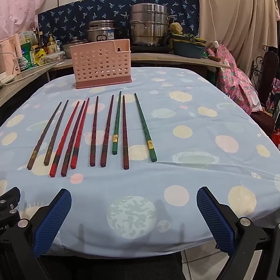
**Question:** i need the depth for the teal basin at (187, 49)
Tell me briefly.
**Answer:** Roughly 817 millimeters.

**Question:** What is the depth value of the pink perforated holder at (102, 63)? Tell me briefly.
**Answer:** Approximately 421 millimeters.

**Question:** Estimate how far from the lens pixel (71, 52) is. Tell me briefly.
**Answer:** Approximately 385 millimeters.

**Question:** Along the viewing direction, how far away is pixel (57, 204)? Tell me briefly.
**Answer:** Its depth is about 85 millimeters.

**Question:** Of pixel (120, 118) and pixel (109, 147), which lies nearer to the camera? Tell me briefly.
**Answer:** That's pixel (109, 147).

**Question:** quick q: pixel (19, 119) under 680 millimeters from the cam?
**Answer:** Yes

